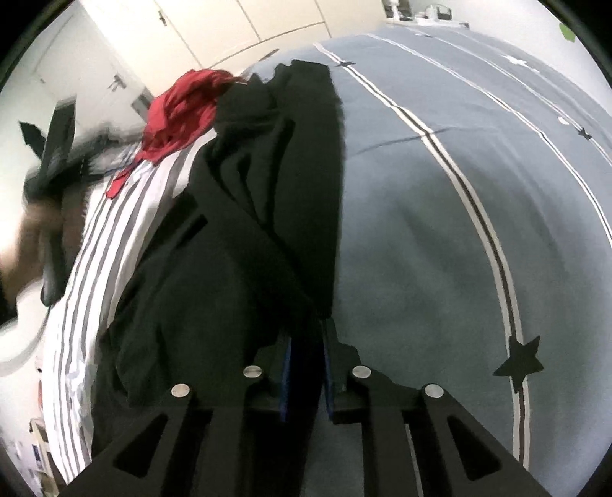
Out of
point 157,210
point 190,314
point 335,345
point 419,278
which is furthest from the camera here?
point 157,210

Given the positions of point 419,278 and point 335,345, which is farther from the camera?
point 419,278

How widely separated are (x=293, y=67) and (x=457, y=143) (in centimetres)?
42.0

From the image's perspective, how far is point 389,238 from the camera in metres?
0.162

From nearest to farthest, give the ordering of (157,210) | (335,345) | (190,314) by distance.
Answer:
1. (335,345)
2. (190,314)
3. (157,210)

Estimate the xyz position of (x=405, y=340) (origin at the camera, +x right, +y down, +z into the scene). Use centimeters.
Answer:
(6.1, 4.6, 13.0)

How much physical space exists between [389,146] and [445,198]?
0.083 m

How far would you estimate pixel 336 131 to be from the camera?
232mm

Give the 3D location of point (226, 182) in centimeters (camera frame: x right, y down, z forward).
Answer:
(-8.1, -8.3, 22.0)

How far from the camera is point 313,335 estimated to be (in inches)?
5.55

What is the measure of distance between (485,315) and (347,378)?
10.7 cm

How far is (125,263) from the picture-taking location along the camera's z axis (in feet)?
0.887

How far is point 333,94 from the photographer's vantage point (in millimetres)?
280

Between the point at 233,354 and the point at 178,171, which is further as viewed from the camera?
the point at 178,171

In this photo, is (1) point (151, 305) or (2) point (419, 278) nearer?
(2) point (419, 278)

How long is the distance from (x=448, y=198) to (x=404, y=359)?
127mm

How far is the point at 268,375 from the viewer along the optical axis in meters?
0.078

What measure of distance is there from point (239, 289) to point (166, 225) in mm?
157

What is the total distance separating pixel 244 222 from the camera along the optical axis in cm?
18.4

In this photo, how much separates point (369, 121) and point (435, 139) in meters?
0.083

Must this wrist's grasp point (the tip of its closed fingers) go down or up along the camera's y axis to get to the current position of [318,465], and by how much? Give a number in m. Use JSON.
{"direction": "down", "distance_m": 0.092}

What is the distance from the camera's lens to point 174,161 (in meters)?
0.378

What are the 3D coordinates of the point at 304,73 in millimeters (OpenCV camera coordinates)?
(-3, -378, 352)

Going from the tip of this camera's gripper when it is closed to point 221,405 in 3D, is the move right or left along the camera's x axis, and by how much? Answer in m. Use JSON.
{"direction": "left", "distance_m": 0.027}

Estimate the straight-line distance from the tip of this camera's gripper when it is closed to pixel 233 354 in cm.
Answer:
5.8

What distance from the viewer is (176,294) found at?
18.4 centimetres

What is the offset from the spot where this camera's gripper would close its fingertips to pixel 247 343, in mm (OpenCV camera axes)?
(-40, 16, 19)
